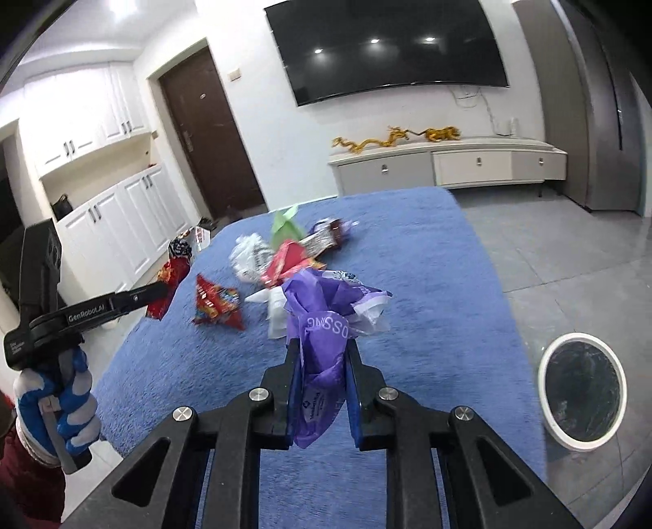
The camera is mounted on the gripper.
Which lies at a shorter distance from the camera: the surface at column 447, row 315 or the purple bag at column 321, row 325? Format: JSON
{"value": "purple bag at column 321, row 325"}
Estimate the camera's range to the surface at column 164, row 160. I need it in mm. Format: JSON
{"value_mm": 2016}
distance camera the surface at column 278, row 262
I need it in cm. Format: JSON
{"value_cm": 31.6}
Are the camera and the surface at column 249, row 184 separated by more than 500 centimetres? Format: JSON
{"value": false}
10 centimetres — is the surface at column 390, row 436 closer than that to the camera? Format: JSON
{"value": true}
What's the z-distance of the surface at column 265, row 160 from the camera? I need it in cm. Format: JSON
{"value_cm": 166.8}
